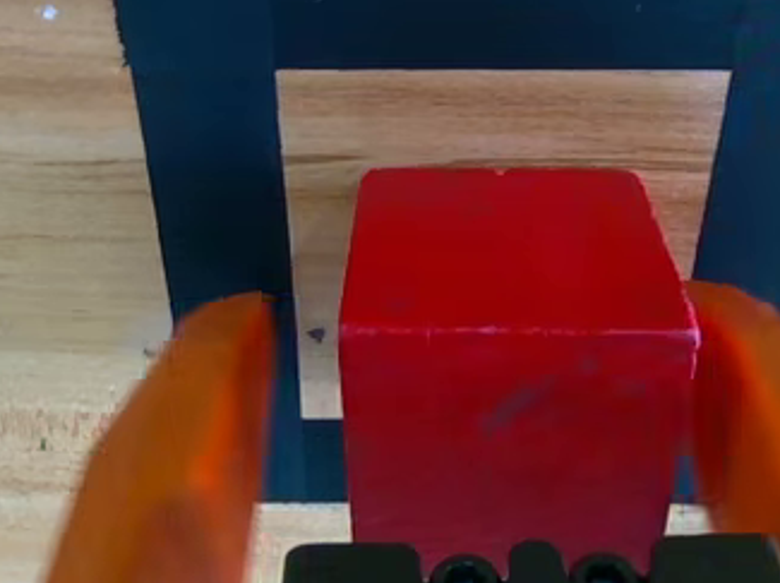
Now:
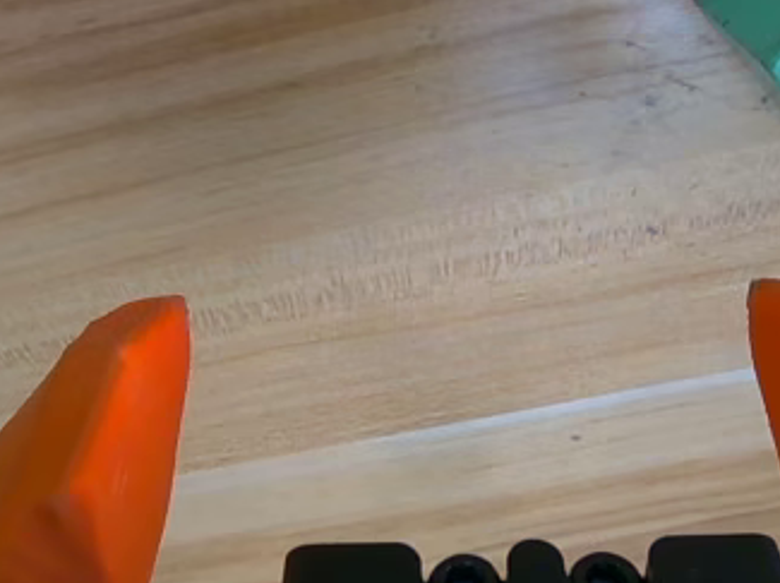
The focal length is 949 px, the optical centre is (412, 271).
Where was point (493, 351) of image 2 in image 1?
out of view
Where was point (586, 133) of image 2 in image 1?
out of view
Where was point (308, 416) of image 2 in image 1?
out of view
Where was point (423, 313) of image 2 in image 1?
out of view
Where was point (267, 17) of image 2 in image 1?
out of view
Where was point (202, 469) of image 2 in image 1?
out of view
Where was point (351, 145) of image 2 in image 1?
out of view
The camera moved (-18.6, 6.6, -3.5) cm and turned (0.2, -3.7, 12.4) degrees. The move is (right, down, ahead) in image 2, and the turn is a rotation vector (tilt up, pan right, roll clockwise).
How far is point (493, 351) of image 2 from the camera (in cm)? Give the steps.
In image 1: out of view, so can't triangulate
Estimated depth ~ 22.6 cm
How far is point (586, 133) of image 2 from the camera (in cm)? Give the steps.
In image 1: out of view, so can't triangulate
Estimated depth ~ 19.8 cm
